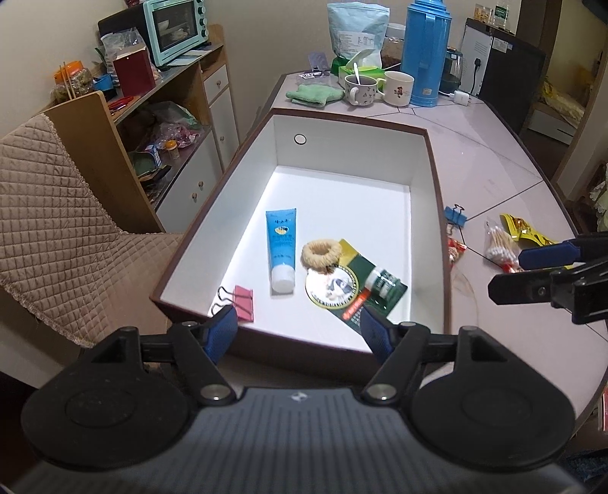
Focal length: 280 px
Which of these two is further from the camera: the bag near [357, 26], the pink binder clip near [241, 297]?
The bag

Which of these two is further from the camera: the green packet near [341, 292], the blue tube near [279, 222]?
The blue tube

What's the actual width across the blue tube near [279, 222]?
1.3 inches

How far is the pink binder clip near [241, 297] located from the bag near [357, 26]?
33.4 inches

